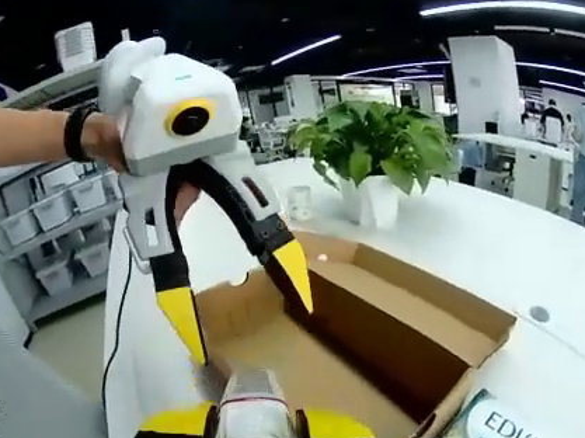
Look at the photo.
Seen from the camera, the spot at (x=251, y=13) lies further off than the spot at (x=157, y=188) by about 3.2 meters.
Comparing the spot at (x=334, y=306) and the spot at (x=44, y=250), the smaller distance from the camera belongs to the spot at (x=334, y=306).
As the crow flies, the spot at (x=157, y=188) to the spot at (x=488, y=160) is 4.4 meters.
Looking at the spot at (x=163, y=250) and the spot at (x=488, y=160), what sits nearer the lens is the spot at (x=163, y=250).
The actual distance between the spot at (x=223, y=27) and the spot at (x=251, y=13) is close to 0.5 meters.
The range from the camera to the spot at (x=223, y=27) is 3.6 meters.
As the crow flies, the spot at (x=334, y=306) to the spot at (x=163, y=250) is 0.2 meters.
